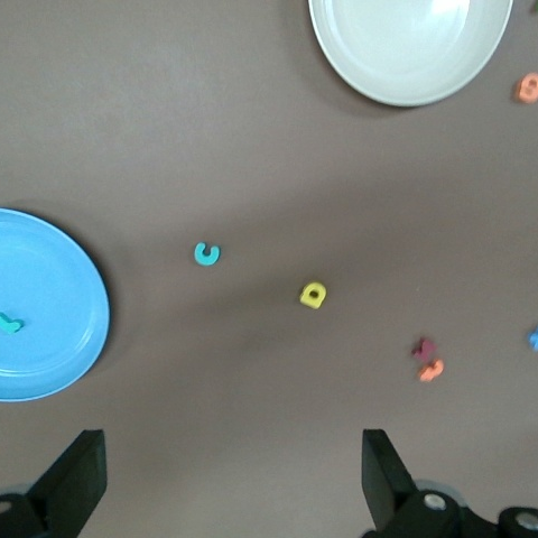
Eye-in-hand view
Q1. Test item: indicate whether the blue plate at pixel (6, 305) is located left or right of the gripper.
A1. left

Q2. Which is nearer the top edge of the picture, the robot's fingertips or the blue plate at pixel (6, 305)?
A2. the blue plate at pixel (6, 305)

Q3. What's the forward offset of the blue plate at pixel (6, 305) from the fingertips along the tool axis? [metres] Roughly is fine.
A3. 0.27

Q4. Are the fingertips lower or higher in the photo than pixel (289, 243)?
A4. lower

